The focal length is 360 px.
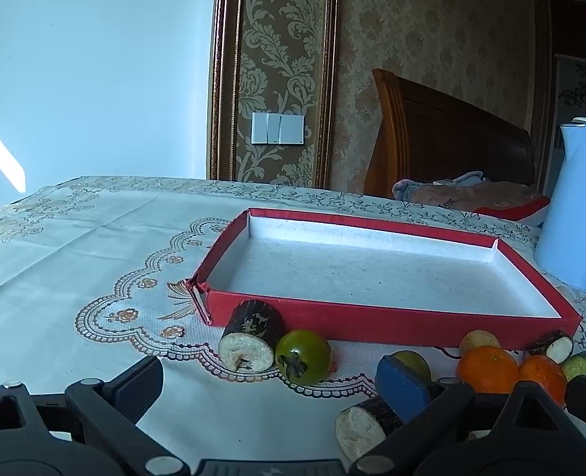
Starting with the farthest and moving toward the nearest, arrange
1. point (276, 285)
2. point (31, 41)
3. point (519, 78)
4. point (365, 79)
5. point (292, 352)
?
1. point (519, 78)
2. point (365, 79)
3. point (31, 41)
4. point (276, 285)
5. point (292, 352)

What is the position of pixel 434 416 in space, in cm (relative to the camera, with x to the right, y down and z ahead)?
(3.5, 4.2, 7.4)

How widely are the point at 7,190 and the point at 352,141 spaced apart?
1.093 m

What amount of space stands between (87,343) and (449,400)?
22.2cm

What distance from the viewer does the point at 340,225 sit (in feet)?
1.315

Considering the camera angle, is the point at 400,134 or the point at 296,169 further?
the point at 400,134

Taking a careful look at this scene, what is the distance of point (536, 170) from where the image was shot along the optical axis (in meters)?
2.558

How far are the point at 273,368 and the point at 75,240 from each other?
0.972ft

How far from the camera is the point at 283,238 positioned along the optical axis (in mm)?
404

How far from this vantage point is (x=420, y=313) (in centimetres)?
22.4

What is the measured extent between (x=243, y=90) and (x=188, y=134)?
18.7 cm

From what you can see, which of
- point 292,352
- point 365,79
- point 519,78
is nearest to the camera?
point 292,352

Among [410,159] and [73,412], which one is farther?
[410,159]

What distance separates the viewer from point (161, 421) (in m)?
0.159

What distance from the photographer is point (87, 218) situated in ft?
1.435

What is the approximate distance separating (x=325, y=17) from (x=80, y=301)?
1067 millimetres

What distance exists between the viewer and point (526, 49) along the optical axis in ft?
6.427

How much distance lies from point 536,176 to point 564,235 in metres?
2.864

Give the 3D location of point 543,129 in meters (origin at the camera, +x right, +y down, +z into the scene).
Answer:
(2.171, -0.992, 2.456)

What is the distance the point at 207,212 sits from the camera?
49.4cm

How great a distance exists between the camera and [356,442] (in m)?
0.147

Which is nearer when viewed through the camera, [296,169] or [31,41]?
[31,41]

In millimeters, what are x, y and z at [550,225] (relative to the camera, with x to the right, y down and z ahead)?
(370, -27, 421)
